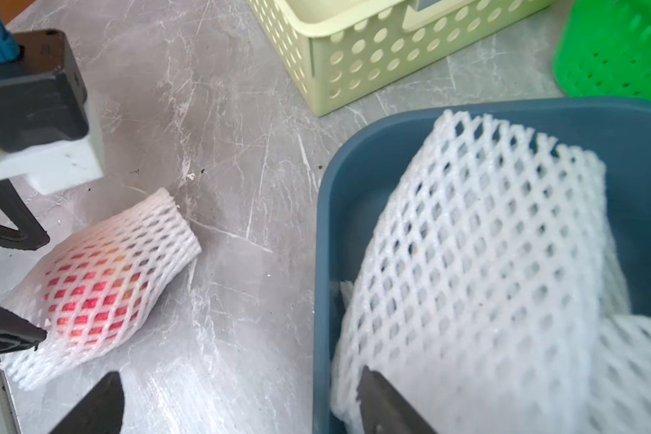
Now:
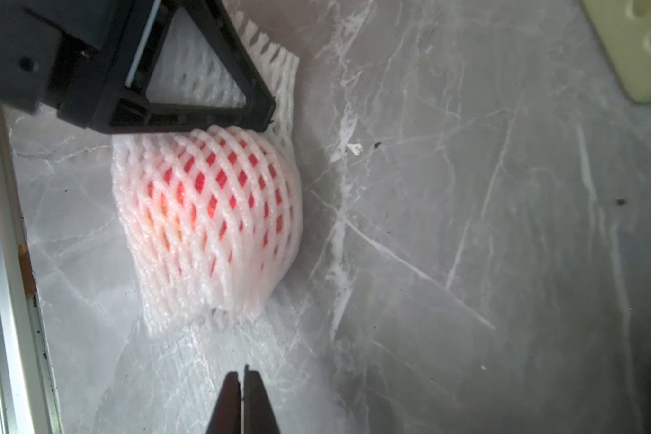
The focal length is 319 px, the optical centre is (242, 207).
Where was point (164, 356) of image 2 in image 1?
hidden
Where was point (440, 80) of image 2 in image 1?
[231, 128]
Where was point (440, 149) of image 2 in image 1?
[235, 164]
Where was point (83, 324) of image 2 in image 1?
hidden
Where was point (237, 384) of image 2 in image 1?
on the gripper
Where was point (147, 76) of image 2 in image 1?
moved
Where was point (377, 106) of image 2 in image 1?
[200, 150]
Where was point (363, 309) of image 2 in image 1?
[204, 266]
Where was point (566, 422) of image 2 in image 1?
[311, 288]
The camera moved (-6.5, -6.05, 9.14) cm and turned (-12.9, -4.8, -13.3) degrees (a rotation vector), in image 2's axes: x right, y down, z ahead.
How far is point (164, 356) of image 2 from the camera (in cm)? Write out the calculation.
Same point in image 1: hidden, so can't triangulate
Estimated depth ≈ 16.2 cm
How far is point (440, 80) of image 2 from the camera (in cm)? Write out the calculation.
Same point in image 1: (231, 128)
Lens distortion: small, but non-square pixels can throw off triangulation
Estimated depth ≈ 16.0 cm
